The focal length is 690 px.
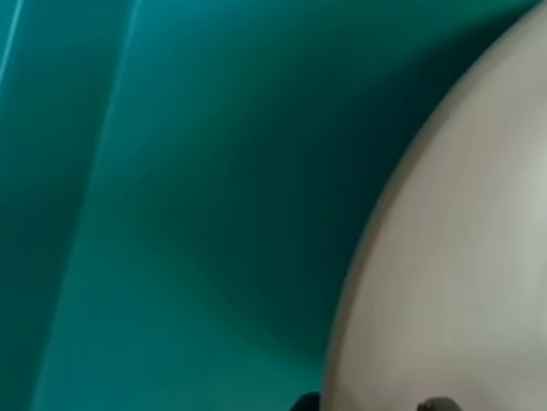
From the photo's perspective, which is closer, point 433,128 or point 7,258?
point 433,128

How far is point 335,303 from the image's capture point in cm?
12.3

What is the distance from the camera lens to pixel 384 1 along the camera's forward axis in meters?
0.116

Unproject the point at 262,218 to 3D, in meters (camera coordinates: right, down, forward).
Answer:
(-0.001, 0.002, 0.124)

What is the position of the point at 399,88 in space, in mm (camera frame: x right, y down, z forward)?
(22, -20, 117)

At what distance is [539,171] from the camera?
0.101m

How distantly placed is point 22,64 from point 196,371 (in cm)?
6.0

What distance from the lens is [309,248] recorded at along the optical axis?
12.3 cm

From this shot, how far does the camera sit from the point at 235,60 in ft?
0.399

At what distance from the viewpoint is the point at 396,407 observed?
0.090m

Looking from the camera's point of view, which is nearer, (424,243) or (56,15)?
(424,243)

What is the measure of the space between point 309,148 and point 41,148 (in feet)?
0.150

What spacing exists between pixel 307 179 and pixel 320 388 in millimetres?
38

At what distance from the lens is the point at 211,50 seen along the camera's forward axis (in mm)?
122

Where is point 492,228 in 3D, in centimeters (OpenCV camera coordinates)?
(3.3, 0.4, 10.2)

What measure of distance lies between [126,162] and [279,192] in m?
0.028

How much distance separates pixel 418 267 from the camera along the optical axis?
97mm

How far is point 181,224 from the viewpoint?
4.97 inches

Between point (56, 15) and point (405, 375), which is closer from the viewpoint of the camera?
point (405, 375)

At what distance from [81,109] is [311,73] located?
0.041 metres

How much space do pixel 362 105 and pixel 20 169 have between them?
5.9 centimetres
